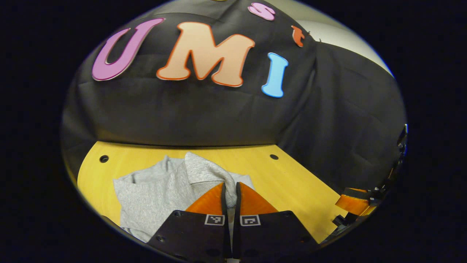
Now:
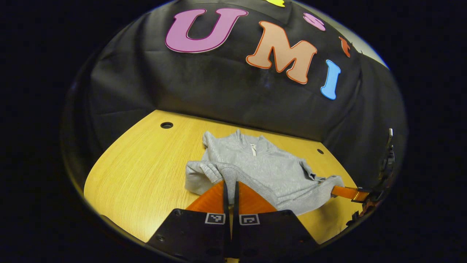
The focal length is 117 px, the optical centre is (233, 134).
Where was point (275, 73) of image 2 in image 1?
[197, 81]
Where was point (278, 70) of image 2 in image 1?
[200, 77]
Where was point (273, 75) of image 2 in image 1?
[196, 84]
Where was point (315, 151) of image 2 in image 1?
[267, 158]
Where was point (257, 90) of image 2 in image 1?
[177, 105]
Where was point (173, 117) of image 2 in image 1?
[109, 148]
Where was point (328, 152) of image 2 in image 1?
[285, 154]
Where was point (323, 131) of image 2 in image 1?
[275, 132]
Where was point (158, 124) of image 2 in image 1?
[97, 158]
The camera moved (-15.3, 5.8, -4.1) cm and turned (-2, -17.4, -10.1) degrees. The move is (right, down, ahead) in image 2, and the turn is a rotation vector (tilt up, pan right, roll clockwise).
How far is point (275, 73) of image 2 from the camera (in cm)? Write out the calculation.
Same point in image 1: (197, 81)
Lens distortion: too large to triangulate
Estimated depth ≈ 40.0 cm
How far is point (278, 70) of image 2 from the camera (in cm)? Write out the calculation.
Same point in image 1: (200, 77)
Lens distortion: too large to triangulate
Estimated depth ≈ 39.1 cm
